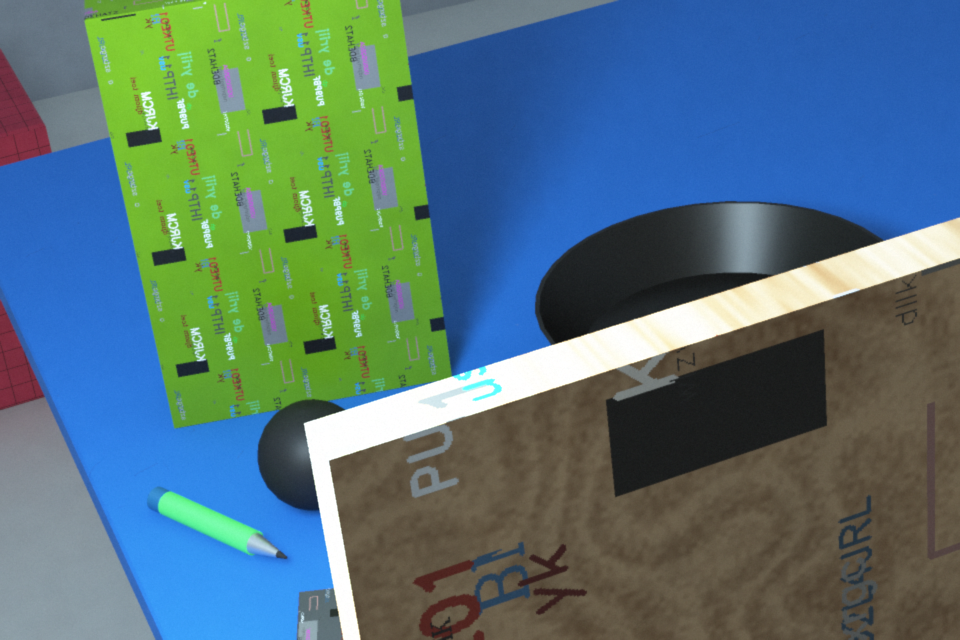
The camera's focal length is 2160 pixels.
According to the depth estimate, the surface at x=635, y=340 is 0.6 m from the camera.
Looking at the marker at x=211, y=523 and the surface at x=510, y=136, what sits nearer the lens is the marker at x=211, y=523.
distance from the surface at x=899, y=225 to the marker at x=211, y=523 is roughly 0.5 m
